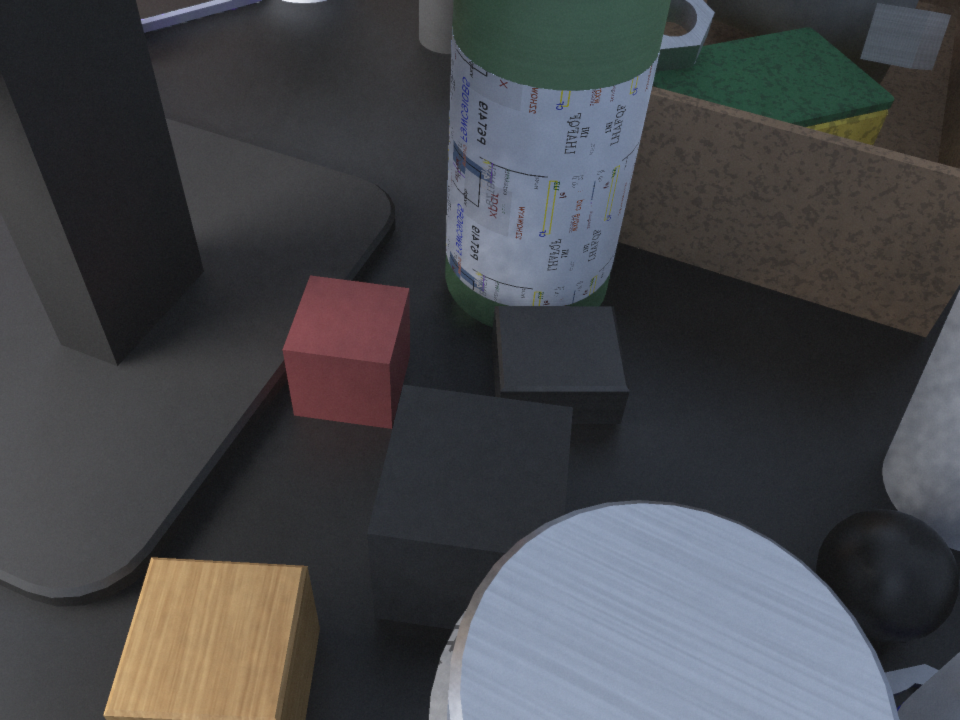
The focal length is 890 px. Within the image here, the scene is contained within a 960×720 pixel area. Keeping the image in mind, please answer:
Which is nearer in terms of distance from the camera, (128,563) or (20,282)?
(128,563)

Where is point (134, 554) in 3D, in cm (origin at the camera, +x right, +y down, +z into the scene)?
(-10.7, 6.0, 27.6)

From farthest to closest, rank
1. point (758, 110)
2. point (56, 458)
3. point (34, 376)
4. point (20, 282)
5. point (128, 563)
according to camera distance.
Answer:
1. point (758, 110)
2. point (20, 282)
3. point (34, 376)
4. point (56, 458)
5. point (128, 563)

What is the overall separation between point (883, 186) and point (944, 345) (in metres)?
0.08

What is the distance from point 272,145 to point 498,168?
0.562 feet

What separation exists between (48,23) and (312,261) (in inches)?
5.55

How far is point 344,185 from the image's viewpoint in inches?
15.68

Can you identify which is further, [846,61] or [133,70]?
[846,61]

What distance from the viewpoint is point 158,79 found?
463mm

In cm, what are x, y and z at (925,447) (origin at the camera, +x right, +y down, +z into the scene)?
(14.3, 2.8, 28.7)

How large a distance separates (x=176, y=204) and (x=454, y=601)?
17.6cm

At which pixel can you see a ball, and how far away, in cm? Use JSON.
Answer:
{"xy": [890, 574], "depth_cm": 25.5}

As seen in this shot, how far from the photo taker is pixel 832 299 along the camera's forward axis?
0.37 meters

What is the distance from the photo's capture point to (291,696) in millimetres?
230

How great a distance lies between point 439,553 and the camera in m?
0.24

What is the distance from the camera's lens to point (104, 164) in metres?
0.28

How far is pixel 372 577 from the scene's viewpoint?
0.843 ft

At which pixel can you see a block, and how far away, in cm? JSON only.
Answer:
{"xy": [561, 359], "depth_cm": 32.2}

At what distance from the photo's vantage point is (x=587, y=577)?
0.557 feet
